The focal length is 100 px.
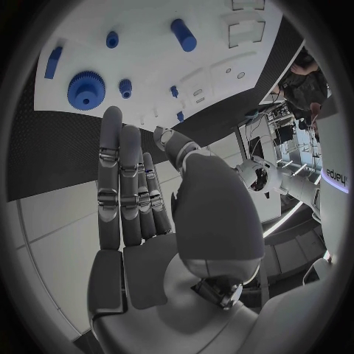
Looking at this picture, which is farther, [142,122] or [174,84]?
[142,122]

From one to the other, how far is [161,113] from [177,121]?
0.339 ft

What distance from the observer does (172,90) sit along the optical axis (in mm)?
186

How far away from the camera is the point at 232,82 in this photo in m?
0.196

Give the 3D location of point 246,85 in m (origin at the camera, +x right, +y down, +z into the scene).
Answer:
(0.223, -0.229, 0.208)

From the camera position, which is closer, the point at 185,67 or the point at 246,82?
the point at 185,67

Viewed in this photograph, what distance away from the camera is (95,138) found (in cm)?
22.8

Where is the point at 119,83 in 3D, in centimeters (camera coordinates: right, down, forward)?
(-9.3, -12.7, 12.5)

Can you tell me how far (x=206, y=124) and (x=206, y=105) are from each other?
21.0 centimetres

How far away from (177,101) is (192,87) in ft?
0.179

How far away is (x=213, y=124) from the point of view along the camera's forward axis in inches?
21.35

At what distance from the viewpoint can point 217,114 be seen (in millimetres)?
415

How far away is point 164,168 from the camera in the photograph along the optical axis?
1.414 m

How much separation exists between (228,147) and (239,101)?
1.094m

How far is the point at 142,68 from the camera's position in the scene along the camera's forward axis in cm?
11.9

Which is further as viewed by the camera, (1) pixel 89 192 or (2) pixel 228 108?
(1) pixel 89 192

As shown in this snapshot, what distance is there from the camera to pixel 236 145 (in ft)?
4.032

